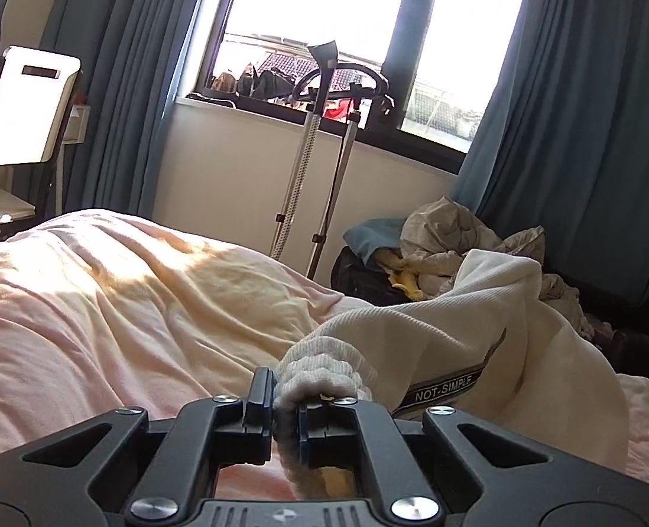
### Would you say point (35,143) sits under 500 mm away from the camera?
No

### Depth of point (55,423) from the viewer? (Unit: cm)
Around 21.8 cm

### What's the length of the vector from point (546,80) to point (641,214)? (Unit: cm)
Around 76.2 cm

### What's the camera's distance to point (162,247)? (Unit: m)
Around 0.523 m

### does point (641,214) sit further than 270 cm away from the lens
No

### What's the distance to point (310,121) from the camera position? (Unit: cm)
Around 140.2 cm

